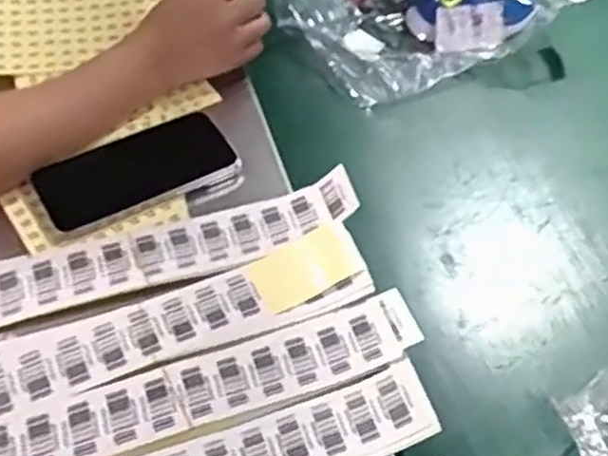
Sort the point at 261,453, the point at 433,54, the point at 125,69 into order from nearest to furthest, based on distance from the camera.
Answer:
the point at 261,453
the point at 125,69
the point at 433,54

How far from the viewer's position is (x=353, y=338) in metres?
0.533

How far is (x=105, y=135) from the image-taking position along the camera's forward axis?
2.146 feet

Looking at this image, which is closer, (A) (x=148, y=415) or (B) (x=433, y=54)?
(A) (x=148, y=415)

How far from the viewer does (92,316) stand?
1.817 ft

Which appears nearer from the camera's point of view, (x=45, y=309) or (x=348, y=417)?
(x=348, y=417)

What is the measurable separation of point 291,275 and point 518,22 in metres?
0.421

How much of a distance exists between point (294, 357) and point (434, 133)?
0.297m

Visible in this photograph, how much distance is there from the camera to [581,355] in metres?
0.573

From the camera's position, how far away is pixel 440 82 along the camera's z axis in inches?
29.38

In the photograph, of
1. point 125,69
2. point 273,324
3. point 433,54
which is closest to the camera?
point 273,324

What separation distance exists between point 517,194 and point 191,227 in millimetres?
300

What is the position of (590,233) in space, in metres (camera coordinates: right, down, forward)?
(0.268, 0.005, 0.641)

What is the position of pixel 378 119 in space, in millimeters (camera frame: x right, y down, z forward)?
(77, -112, 731)

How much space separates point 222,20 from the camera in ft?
2.194

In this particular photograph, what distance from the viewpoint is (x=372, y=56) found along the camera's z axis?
0.749 metres

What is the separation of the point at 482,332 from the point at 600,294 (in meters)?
0.124

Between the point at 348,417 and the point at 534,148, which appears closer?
the point at 348,417

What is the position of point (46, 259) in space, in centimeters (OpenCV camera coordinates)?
(-19.5, 2.5, 57.7)

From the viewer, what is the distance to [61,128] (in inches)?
25.18

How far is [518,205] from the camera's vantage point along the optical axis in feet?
2.134

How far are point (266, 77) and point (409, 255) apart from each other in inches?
10.86

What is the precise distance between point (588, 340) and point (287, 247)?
0.874ft
